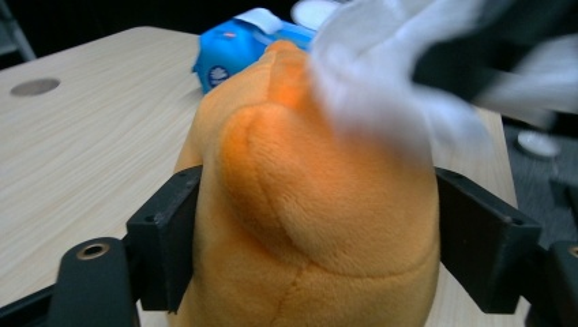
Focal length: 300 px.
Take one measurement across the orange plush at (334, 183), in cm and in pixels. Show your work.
Real span ≈ 6.2 cm
Opposite edges: (201, 183), (435, 183)
Apparent span = 435 − 201 = 234 px
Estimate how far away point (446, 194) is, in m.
0.085
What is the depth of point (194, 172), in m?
0.089
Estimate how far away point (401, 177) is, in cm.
6.9
